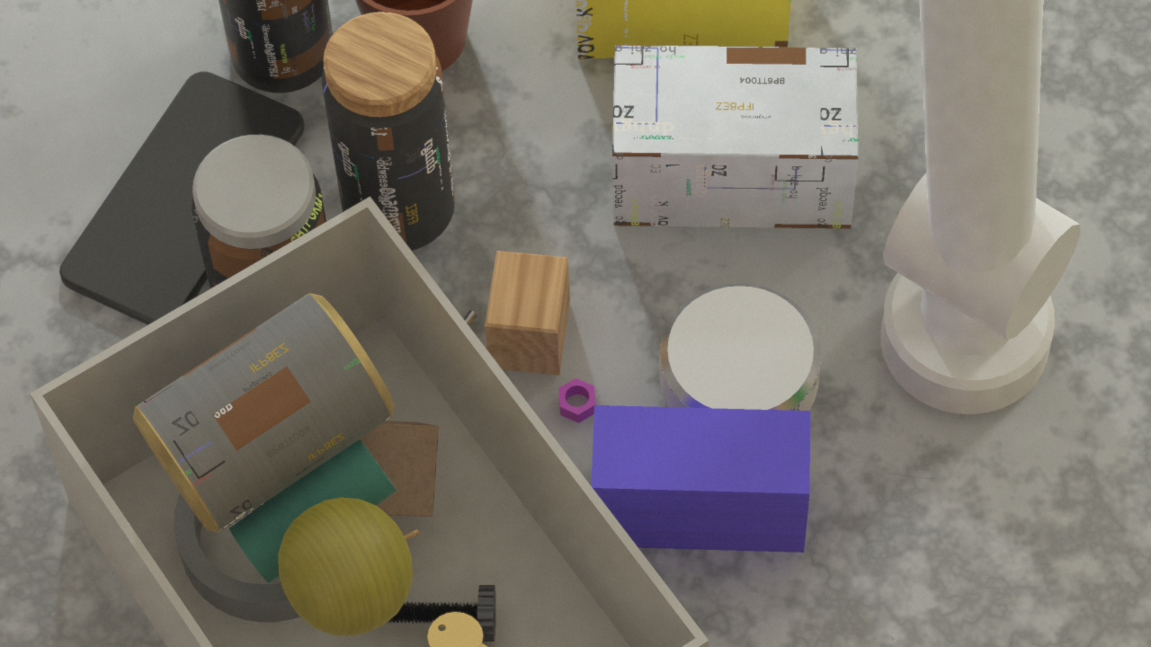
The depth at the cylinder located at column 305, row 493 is 1.59 metres.
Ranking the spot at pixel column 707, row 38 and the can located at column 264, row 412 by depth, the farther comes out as the spot at pixel column 707, row 38.
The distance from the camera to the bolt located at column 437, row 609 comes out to 1.65 metres.
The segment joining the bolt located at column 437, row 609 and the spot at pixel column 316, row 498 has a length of 0.10 metres.
